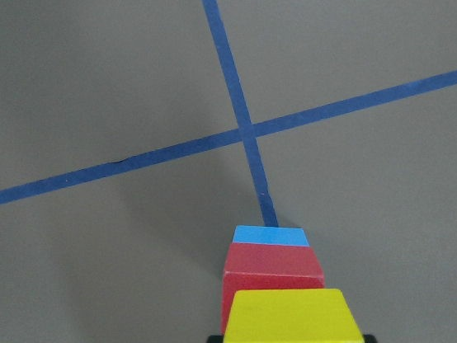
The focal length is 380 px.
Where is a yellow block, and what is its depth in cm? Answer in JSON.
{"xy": [270, 316], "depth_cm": 15.6}
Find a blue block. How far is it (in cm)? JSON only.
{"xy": [252, 235], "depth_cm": 25.8}
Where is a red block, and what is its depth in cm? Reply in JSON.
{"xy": [256, 266], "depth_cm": 20.6}
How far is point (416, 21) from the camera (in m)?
0.277
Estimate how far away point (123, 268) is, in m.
0.285
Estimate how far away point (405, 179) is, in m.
0.285
